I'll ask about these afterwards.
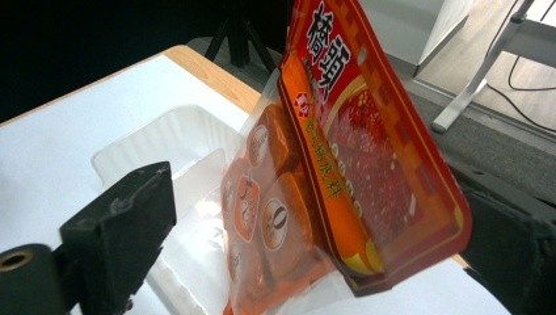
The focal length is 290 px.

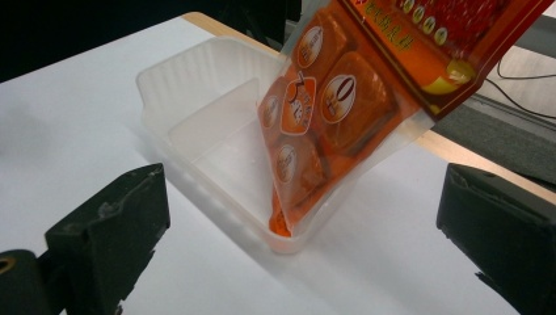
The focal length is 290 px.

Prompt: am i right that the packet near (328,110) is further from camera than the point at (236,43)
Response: No.

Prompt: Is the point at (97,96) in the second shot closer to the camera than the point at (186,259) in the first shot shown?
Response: No.

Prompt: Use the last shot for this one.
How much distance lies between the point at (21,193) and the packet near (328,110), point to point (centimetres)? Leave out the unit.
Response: 33.4

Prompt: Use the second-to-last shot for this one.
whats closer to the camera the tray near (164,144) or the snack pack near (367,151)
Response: snack pack

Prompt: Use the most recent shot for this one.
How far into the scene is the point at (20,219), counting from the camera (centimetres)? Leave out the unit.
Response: 28.5

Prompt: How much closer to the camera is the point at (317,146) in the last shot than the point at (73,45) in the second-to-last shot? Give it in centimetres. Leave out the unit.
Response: 83.1

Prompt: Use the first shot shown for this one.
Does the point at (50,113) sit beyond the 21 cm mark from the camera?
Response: Yes.

